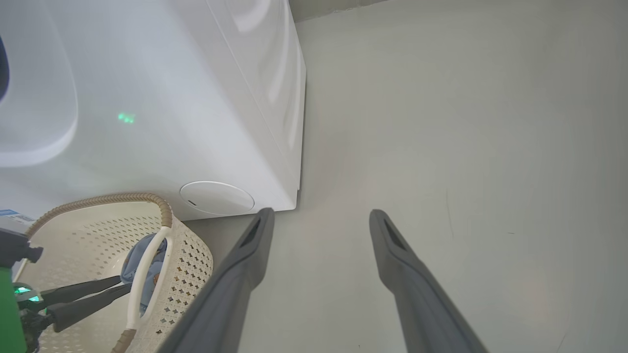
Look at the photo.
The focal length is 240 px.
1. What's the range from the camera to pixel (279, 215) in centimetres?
roughly 40.6 centimeters
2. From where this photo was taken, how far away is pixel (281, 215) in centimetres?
roughly 40.6 centimeters
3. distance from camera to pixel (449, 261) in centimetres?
roughly 30.7 centimeters
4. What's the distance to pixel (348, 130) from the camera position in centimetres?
roughly 48.2 centimeters
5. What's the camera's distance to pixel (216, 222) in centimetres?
roughly 42.4 centimeters
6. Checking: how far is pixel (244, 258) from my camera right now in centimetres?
roughly 7.6 centimeters
